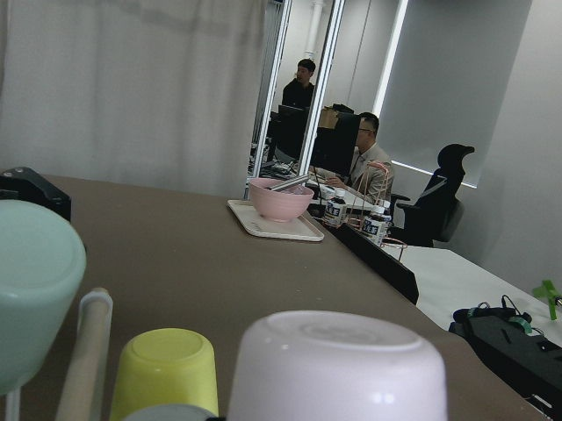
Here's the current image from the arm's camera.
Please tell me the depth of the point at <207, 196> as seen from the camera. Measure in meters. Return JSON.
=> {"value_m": 1.34}
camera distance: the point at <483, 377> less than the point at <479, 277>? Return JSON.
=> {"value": true}
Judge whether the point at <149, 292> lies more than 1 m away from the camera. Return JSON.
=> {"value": false}
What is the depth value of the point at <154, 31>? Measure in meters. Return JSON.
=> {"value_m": 1.73}
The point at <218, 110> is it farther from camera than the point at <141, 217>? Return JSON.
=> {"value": true}
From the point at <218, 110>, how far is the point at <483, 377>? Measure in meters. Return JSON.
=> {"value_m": 1.59}
